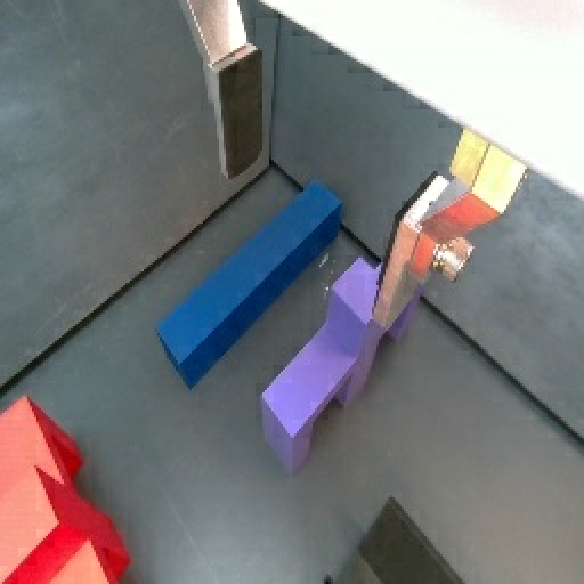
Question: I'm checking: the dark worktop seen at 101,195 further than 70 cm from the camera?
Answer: No.

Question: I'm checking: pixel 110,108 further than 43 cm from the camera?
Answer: No.

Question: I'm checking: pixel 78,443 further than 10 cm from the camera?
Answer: Yes.

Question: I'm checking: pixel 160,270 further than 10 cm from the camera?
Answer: Yes.

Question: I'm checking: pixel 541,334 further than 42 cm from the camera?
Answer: No.

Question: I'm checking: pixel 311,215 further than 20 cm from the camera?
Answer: Yes.

